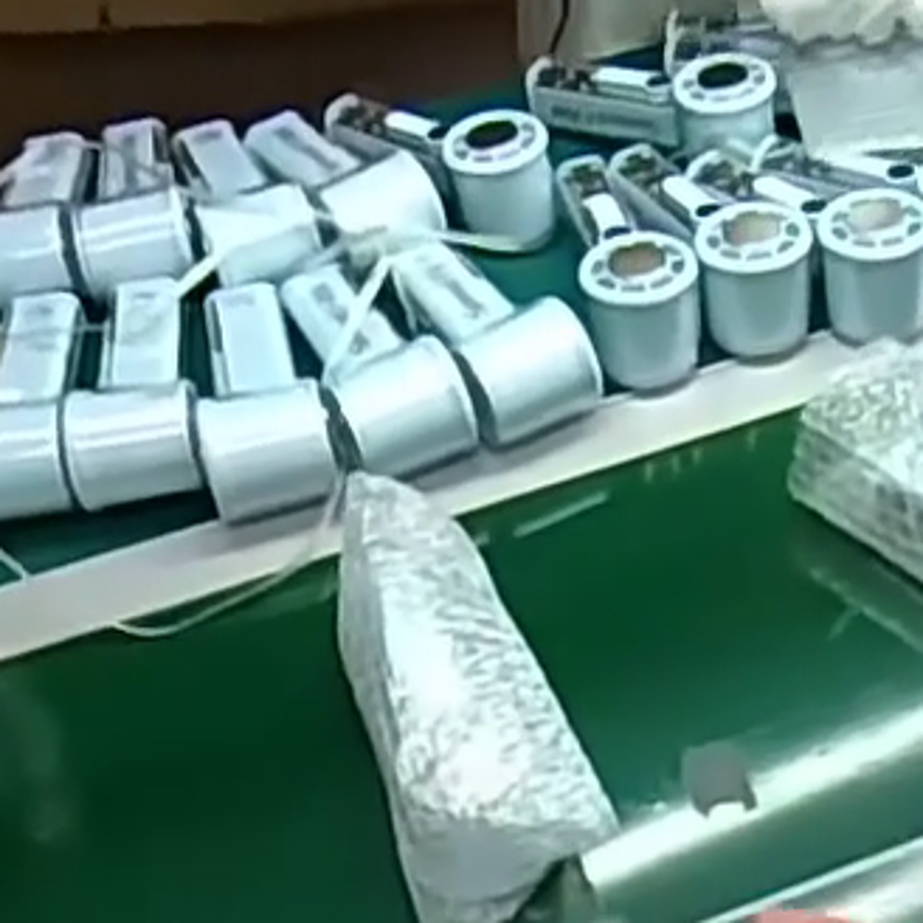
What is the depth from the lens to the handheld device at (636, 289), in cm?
85.2
